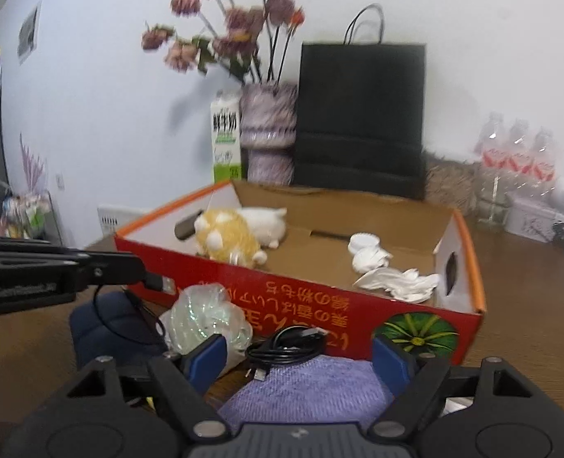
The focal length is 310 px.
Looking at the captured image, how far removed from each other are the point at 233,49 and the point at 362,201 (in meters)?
0.404

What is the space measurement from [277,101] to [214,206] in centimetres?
31.5

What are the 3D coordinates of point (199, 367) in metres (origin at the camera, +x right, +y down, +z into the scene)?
(-0.031, 0.050, 0.101)

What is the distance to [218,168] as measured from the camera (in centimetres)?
75.1

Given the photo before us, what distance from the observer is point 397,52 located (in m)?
0.479

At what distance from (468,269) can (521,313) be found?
135mm

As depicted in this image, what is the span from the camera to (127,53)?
0.877m

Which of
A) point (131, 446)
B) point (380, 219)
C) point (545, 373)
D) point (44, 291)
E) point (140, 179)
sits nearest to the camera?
point (131, 446)

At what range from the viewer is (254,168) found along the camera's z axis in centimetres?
70.3

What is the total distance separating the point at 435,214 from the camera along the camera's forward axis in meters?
0.363

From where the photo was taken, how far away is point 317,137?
2.006 ft

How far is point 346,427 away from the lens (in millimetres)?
53

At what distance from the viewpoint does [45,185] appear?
145.1cm

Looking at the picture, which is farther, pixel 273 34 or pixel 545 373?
pixel 273 34

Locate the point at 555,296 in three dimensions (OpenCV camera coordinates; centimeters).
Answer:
(36.1, 7.5, 27.7)

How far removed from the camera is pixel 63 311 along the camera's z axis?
285 mm

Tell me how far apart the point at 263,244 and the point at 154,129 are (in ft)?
2.522

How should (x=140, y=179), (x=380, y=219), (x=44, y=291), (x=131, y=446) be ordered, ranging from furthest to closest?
(x=140, y=179) > (x=380, y=219) > (x=44, y=291) > (x=131, y=446)

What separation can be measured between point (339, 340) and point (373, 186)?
0.440 m

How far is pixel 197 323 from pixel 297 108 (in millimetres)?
534

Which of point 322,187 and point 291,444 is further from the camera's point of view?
point 322,187

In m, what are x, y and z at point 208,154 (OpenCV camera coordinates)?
(-0.219, -0.227, 0.882)

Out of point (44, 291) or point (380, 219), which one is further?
point (380, 219)
